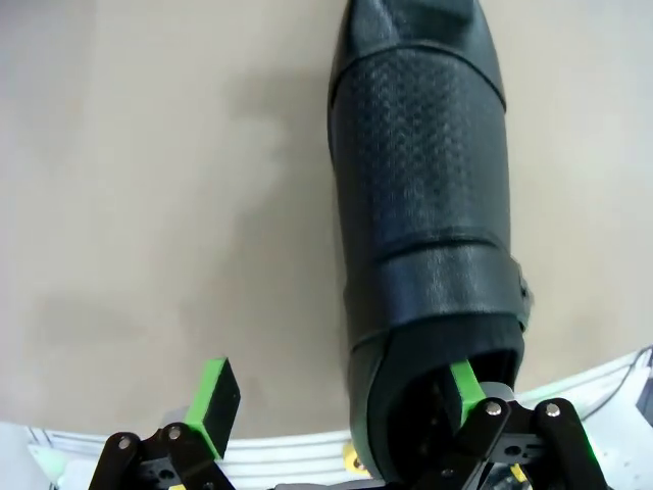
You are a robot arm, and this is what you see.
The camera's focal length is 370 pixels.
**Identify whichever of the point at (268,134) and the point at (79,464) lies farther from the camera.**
the point at (79,464)

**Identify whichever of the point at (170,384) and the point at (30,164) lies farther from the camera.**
the point at (170,384)

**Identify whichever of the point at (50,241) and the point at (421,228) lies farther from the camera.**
the point at (50,241)

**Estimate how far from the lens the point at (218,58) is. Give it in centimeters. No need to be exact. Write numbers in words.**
sixteen centimetres

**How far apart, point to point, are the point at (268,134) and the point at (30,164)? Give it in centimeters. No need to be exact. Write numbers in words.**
fourteen centimetres

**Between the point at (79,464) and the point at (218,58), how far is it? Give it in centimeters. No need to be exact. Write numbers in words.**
fifty-four centimetres

